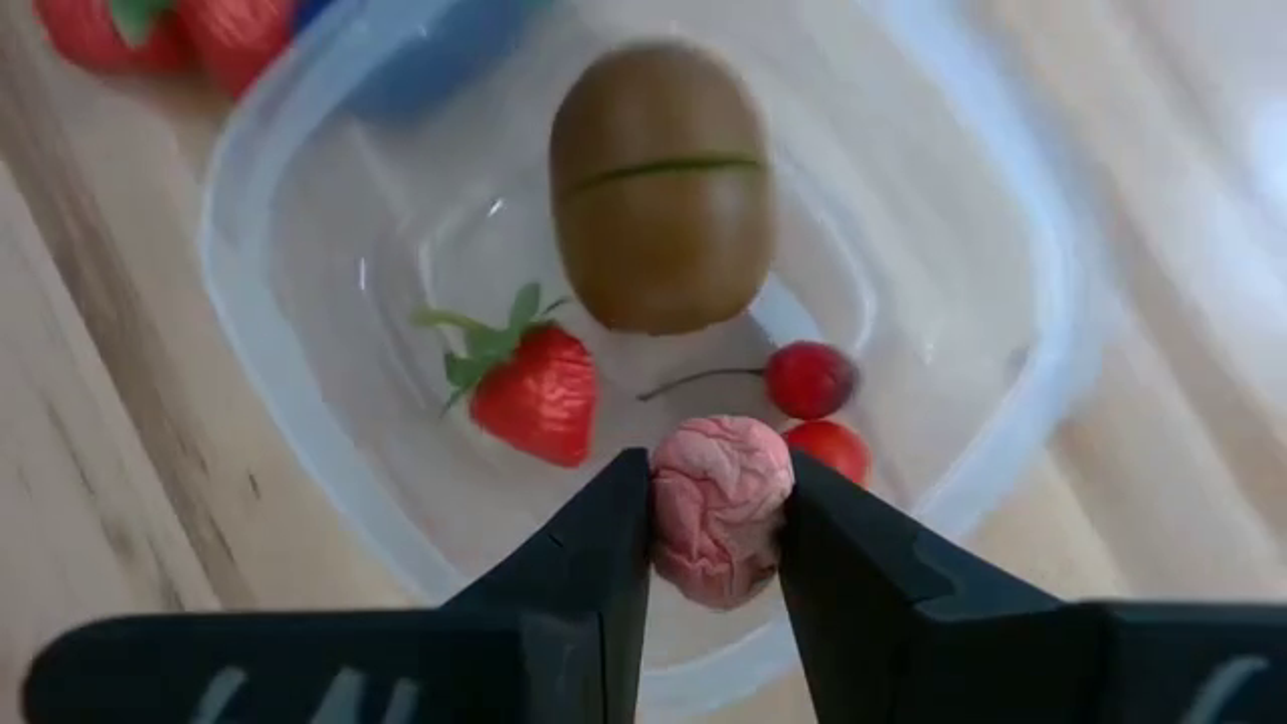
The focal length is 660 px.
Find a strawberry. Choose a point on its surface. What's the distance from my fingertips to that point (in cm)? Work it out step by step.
Where the fingertips would meet: at (720, 476), depth ≈ 10.9 cm
Strawberry: at (525, 365), depth ≈ 15.8 cm
Ahead = object depth − fingertip depth = 15.8 − 10.9 = 4.9 cm
Right of the fingertips ≈ -4.2 cm
Down from the fingertips ≈ -1.9 cm
Distance = √(ahead² + right² + down²) = √(4.9² + (-4.2)² + (-1.9)²) = 6.7 cm
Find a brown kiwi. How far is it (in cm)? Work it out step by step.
Position in the image: (658, 167)
Edge pixels: (637, 45), (685, 331)
Apparent span = √((685 − 637)² + (331 − 45)²) = 290 px
True span ≈ 6.7 cm
Distance = focal length × true span / apparent span = 660 × 6.7 / 290 = 15.2 cm
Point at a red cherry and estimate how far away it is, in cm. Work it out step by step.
Position in the image: (811, 373)
Edge pixels: (780, 350), (840, 410)
Apparent span = √((840 − 780)² + (410 − 350)²) = 85 px
True span ≈ 2.3 cm
Distance = focal length × true span / apparent span = 660 × 2.3 / 85 = 17.9 cm
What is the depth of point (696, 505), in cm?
8.9
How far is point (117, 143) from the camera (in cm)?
18.3
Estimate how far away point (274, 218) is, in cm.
18.3
